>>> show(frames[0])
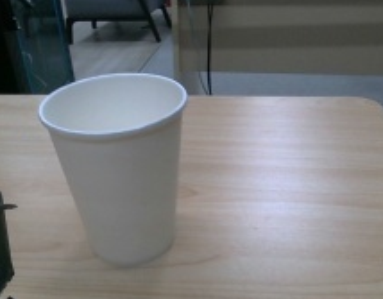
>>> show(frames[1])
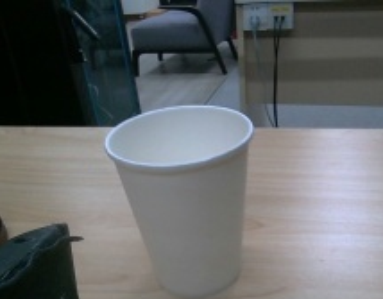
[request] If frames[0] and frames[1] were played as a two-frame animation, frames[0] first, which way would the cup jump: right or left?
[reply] right
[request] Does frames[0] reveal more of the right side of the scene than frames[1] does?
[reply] yes
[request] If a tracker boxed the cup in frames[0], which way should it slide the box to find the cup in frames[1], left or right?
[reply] right
